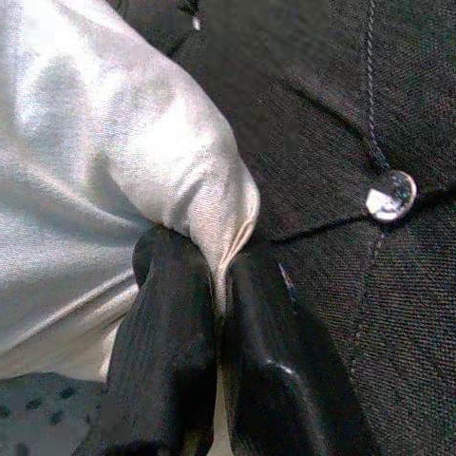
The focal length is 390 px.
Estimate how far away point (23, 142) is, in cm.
8.9
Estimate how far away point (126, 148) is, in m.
0.09
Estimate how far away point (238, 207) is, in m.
0.08
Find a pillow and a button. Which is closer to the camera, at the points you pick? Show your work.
Pillow: pixel (44, 180), depth ≈ 8.9 cm
Button: pixel (389, 195), depth ≈ 11.8 cm
Compare the depths: 8.9 < 11.8
Answer: pillow
